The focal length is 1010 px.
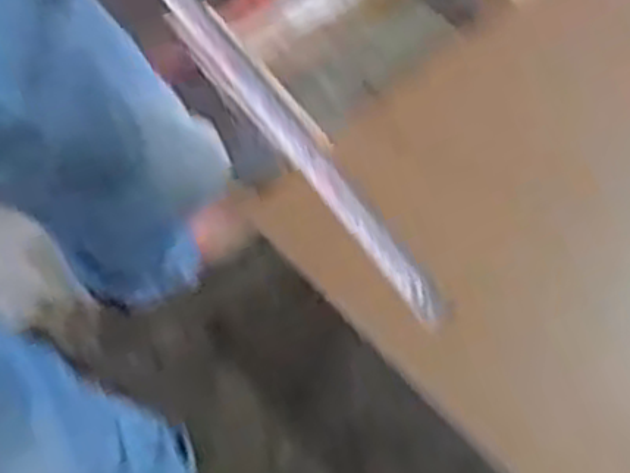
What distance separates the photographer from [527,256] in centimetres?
119.2

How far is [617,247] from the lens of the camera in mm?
1183

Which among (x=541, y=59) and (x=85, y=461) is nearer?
(x=85, y=461)

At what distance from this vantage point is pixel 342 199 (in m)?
0.585

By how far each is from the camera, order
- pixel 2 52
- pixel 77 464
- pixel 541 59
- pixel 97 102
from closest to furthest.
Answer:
pixel 2 52 → pixel 97 102 → pixel 77 464 → pixel 541 59

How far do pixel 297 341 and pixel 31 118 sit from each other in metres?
0.643

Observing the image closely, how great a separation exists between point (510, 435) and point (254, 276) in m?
0.372

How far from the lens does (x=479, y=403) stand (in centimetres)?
113.0

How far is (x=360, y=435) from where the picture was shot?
1.161 meters

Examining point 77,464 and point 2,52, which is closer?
point 2,52

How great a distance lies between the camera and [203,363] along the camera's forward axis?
122.4 centimetres

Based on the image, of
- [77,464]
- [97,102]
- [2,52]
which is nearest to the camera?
[2,52]

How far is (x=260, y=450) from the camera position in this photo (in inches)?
46.22

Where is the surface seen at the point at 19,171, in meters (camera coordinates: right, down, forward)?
(-0.181, -0.042, 0.661)

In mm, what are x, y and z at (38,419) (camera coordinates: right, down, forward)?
(-183, 122, 734)

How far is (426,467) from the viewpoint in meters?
1.129

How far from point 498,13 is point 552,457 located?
22.79 inches

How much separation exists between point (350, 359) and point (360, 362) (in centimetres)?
1.4

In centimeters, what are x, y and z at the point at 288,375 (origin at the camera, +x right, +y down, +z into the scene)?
(-2.8, 16.0, 120.7)

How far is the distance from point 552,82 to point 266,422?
555 mm

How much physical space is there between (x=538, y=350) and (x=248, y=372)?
33.7 centimetres

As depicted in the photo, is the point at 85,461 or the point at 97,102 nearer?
the point at 97,102

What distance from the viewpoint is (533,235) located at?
3.948 ft
